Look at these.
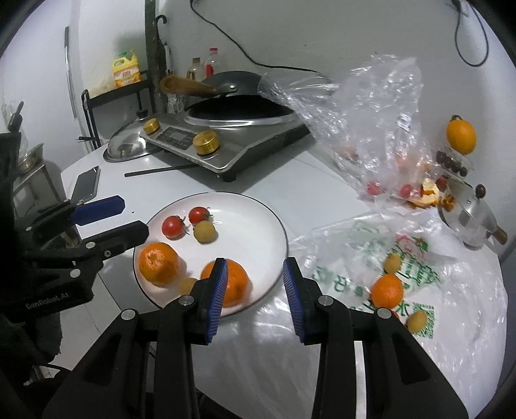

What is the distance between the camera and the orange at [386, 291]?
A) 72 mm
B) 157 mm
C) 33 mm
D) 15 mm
B
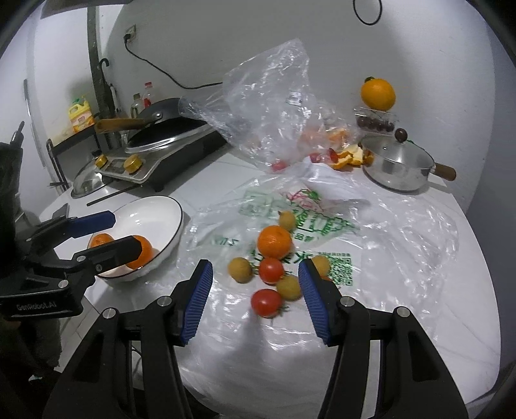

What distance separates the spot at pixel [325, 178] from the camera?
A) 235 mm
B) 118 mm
A
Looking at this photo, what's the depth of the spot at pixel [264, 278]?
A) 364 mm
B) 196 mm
B
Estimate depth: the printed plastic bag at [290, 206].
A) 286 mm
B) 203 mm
A
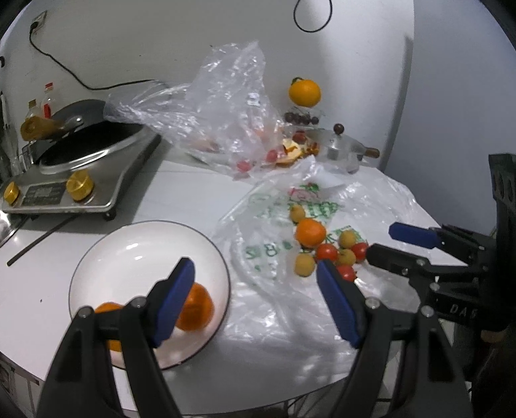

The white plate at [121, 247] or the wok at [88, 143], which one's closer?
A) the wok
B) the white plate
B
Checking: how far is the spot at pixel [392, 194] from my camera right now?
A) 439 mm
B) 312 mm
B
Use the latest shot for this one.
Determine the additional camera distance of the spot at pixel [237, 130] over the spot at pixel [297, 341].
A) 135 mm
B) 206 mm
B
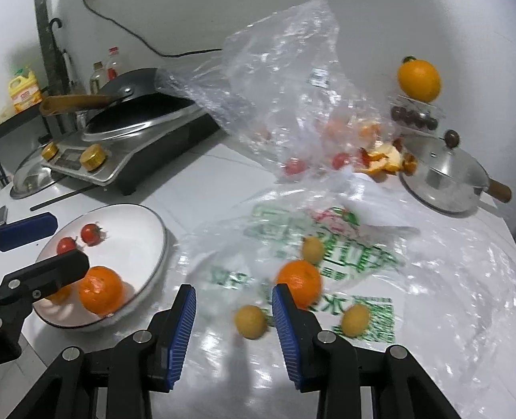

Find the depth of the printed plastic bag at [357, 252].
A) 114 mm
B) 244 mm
B
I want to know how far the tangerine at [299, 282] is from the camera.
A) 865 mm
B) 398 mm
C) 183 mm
C
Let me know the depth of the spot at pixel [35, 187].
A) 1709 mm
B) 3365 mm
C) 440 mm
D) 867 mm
C
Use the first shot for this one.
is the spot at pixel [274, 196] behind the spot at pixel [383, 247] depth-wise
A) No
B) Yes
B
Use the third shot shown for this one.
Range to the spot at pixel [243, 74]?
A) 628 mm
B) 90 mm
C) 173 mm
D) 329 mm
D
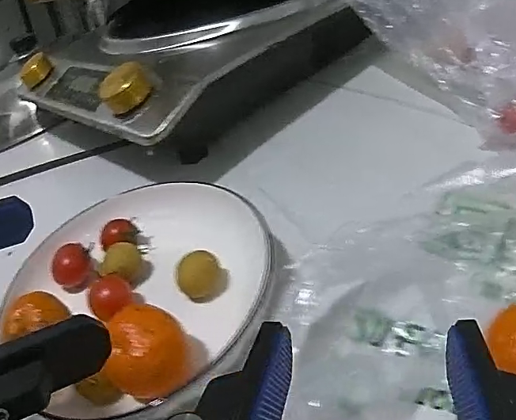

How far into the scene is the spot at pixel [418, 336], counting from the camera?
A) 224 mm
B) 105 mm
A
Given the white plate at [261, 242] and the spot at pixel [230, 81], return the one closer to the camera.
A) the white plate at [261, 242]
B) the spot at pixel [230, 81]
A
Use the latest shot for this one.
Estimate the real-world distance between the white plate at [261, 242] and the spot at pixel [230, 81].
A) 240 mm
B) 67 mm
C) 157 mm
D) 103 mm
C
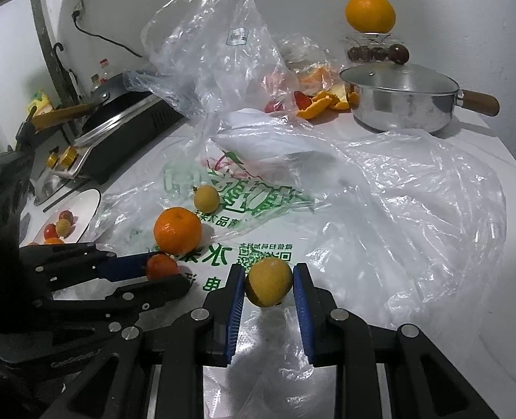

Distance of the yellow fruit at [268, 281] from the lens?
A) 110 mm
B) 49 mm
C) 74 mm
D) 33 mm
A
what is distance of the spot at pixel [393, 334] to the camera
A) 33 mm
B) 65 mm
B
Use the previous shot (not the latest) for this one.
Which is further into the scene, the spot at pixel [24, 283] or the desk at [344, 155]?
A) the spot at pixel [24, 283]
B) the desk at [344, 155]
B
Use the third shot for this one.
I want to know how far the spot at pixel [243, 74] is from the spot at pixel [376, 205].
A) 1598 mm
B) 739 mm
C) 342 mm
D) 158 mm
C
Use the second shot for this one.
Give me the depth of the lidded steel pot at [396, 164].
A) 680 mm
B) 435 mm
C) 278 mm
C
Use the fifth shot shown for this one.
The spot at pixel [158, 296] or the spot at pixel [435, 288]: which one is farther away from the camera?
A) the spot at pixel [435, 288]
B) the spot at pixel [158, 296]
B
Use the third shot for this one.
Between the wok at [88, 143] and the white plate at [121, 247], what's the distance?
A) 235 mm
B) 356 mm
A
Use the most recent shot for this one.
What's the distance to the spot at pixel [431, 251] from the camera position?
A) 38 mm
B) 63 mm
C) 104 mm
C
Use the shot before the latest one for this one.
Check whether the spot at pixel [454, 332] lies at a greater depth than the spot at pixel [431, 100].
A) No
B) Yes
A
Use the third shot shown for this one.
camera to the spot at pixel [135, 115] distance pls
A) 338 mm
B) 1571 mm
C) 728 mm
A
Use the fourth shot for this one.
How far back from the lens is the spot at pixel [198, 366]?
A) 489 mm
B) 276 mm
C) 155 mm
C
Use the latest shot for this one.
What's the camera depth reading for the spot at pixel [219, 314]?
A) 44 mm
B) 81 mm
B
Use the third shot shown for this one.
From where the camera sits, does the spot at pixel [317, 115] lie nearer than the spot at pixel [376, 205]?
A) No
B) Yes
A
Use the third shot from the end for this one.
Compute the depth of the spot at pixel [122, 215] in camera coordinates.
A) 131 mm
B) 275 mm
B
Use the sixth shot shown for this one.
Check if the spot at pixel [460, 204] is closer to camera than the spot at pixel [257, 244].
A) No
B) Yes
B
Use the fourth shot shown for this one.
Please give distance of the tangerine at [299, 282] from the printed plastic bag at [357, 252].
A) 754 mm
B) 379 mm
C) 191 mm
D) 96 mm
D
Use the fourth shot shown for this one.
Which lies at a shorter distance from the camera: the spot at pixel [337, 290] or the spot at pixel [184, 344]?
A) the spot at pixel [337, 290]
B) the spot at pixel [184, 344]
B
